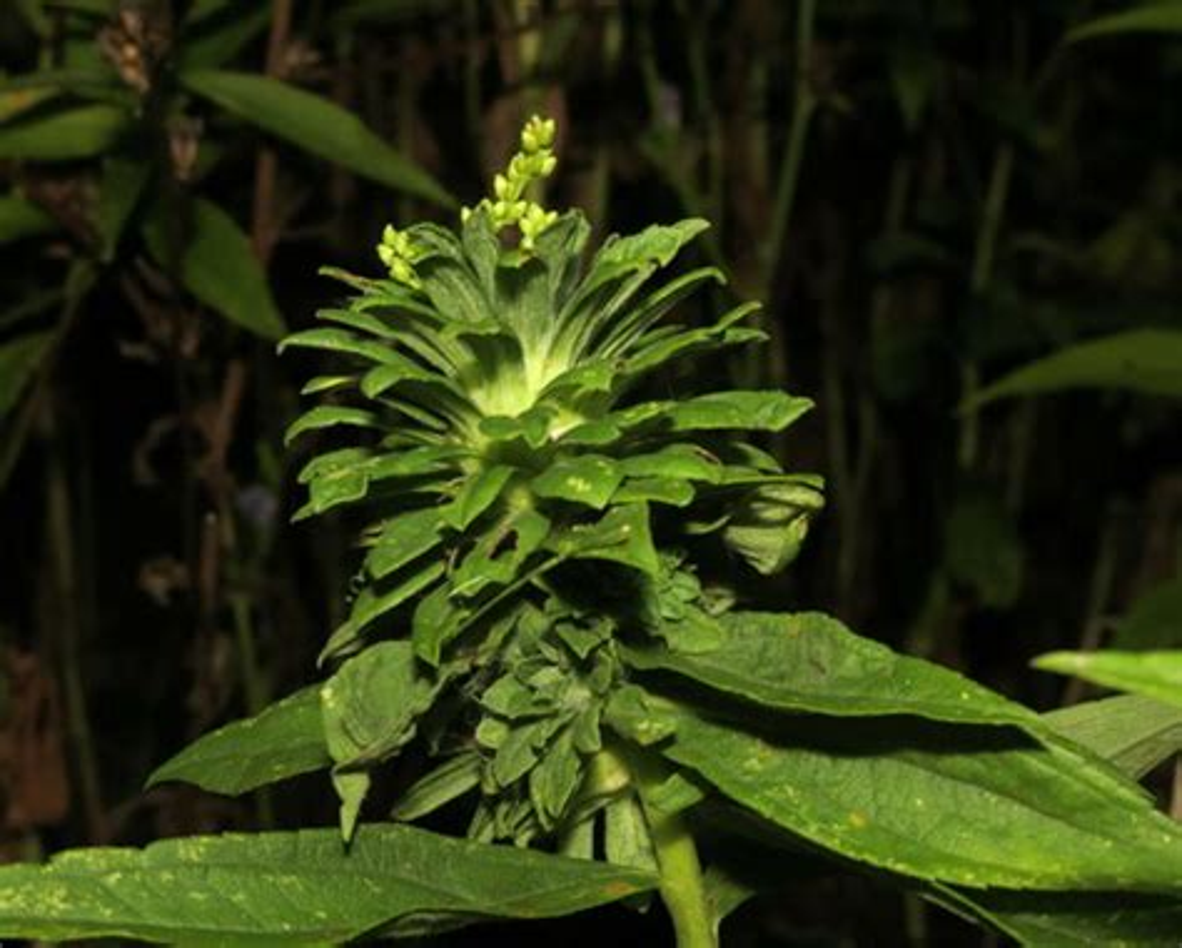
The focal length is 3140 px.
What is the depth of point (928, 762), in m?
0.305
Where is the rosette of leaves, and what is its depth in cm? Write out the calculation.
Location: (524, 495)
Edges: (475, 834), (549, 125)
Apparent span = sqrt((549 - 475)**2 + (834 - 125)**2) = 713 px
Actual span ~ 7.2 cm
Depth = focal length * actual span / apparent span = 3140 * 7.2 / 713 = 31.7 cm
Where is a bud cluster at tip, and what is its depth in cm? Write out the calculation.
Location: (494, 205)
Edges: (390, 275), (557, 160)
Apparent span = sqrt((557 - 390)**2 + (275 - 160)**2) = 203 px
Actual span ~ 2.0 cm
Depth = focal length * actual span / apparent span = 3140 * 2.0 / 203 = 30.9 cm
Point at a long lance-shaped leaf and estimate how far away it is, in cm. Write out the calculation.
Location: (829, 672)
Edges: (629, 647), (1043, 727)
Apparent span = sqrt((1043 - 629)**2 + (727 - 647)**2) = 422 px
Actual span ~ 4.1 cm
Depth = focal length * actual span / apparent span = 3140 * 4.1 / 422 = 30.5 cm
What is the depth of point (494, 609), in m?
0.318
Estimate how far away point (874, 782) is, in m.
0.305
